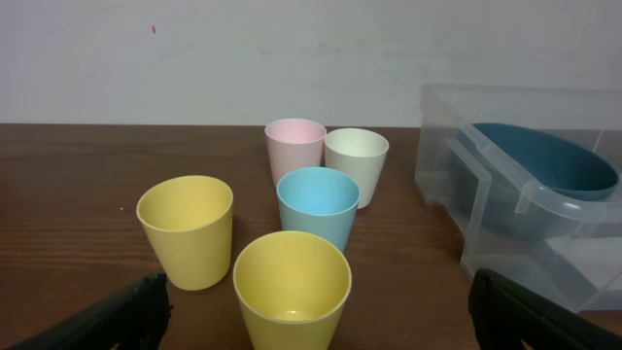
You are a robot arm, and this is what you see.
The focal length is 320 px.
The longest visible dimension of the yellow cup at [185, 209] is 0.10 m.
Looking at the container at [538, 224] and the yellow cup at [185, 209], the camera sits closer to the container.
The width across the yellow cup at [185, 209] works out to 0.07 m.
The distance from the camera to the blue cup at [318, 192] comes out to 0.32 m.
